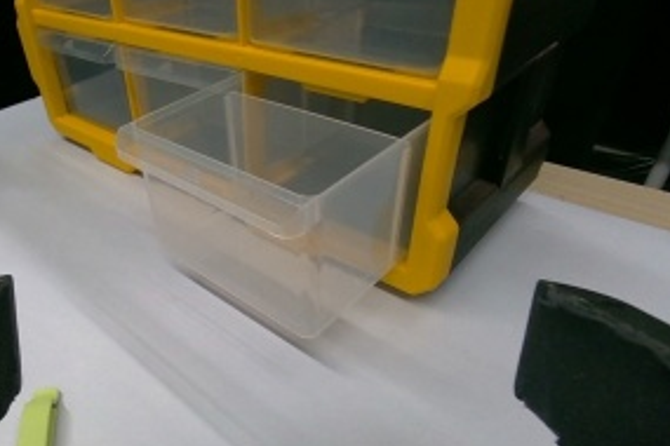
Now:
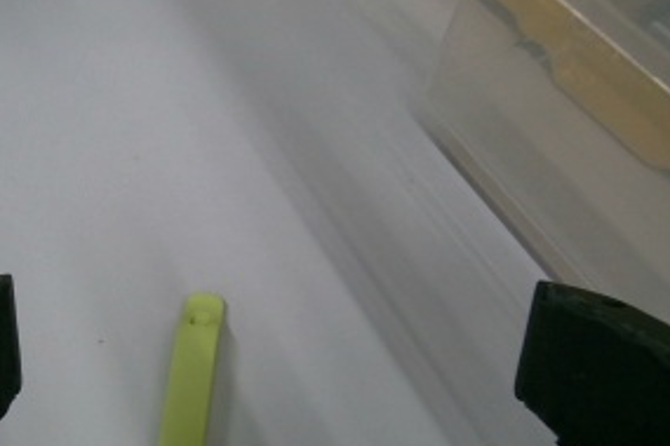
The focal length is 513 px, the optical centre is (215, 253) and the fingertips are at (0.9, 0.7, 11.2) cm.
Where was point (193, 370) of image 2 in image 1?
[35, 431]
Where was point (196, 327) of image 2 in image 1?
[39, 407]
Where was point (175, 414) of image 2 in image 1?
out of view
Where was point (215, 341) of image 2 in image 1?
[50, 409]
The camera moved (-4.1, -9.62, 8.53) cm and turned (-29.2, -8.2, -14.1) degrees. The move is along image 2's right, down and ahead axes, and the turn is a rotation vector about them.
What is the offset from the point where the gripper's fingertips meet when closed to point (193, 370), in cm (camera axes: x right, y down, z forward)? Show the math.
Match in image 1: (35, 431)
Lens distortion: small
Without the rotation = (35, 431) rotated by (29.2, 8.2, 14.1) degrees = (114, 125)
Shift in y = 125 - 370 = -245 px
Pixels from centre = 125 - 253 = -128 px
Depth = (focal length * move down - pixels from centre * move ahead) / shift = (513 * (-9.62) - (-128) * 8.53) / (-245) = (-4935.06 - (-1091.84)) / (-245) = -3843.22 / (-245) = 15.7 cm
Right of the camera = (x - centre x) * depth / focal length = (193 - 215) * 15.7 / 513 = -0.7 cm
Down from the camera = (y - centre y) * depth / focal length = (370 - 253) * 15.7 / 513 = 3.6 cm
Offset = (right, down, depth) - fingertips = (-0.7, 3.6, 15.7) - (0.9, 0.7, 11.2) = (-1.6, 2.9, 4.5) cm
Would closing now pinch that exact spot? no
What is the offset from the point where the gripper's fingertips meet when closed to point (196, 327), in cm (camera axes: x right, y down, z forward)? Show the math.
Match in image 1: (39, 407)
Lens distortion: small
Without the rotation = (39, 407) rotated by (29.2, 8.2, 14.1) degrees = (120, 104)
Shift in y = 104 - 327 = -223 px
Pixels from centre = 104 - 253 = -149 px
Depth = (focal length * move down - pixels from centre * move ahead) / shift = (513 * (-9.62) - (-149) * 8.53) / (-223) = (-4935.06 - (-1270.97)) / (-223) = -3664.09 / (-223) = 16.4 cm
Right of the camera = (x - centre x) * depth / focal length = (196 - 215) * 16.4 / 513 = -0.6 cm
Down from the camera = (y - centre y) * depth / focal length = (327 - 253) * 16.4 / 513 = 2.4 cm
Offset = (right, down, depth) - fingertips = (-0.6, 2.4, 16.4) - (0.9, 0.7, 11.2) = (-1.5, 1.7, 5.2) cm
Would closing now pinch that exact spot? no
